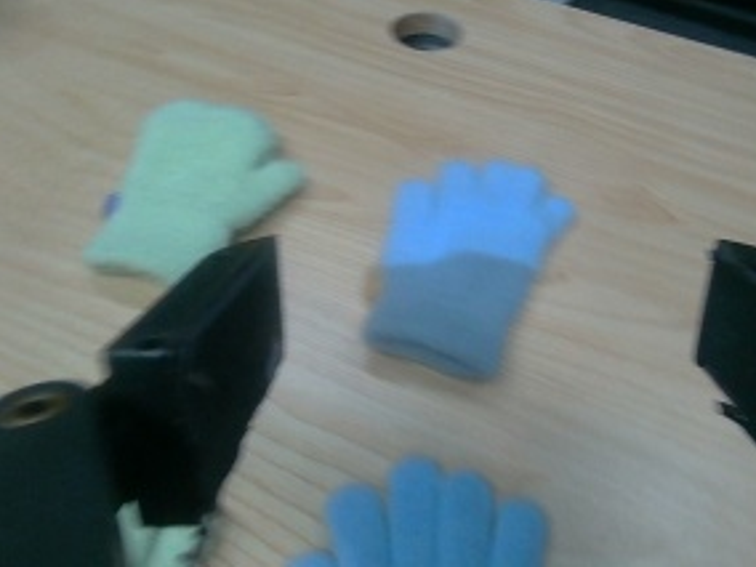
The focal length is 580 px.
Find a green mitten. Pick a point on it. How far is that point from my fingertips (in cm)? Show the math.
Where the fingertips would meet: at (478, 291), depth ≈ 11.2 cm
Green mitten: at (190, 190), depth ≈ 26.9 cm
Forward = object depth - fingertip depth = 26.9 - 11.2 = 15.7 cm
Right of the fingertips ≈ -12.1 cm
Down from the fingertips ≈ -3.6 cm
Distance = sqrt(forward^2 + right^2 + down^2) = sqrt(15.7^2 + (-12.1)^2 + (-3.6)^2) = 20.1 cm
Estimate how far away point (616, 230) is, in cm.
29.6
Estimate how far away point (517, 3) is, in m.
0.43
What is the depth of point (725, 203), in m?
0.31
